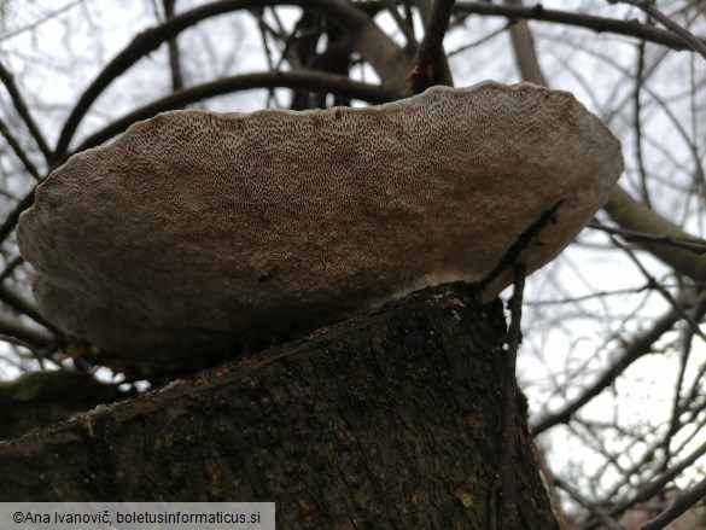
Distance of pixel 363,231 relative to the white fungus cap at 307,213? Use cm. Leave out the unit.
1.6

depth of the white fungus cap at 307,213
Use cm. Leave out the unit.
25.0

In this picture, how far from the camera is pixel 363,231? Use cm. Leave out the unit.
25.7

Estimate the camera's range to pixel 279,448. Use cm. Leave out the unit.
23.3

